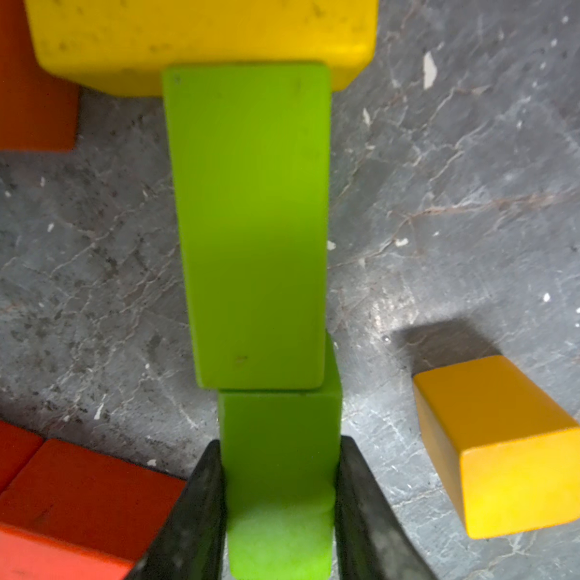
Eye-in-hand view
My fingers reach the orange-yellow cube @ (502, 440) once I move 0.052 metres to the right, 0.022 metres up and 0.010 metres back.
Measured from the camera, the green block @ (283, 482) is 0.082 metres away.
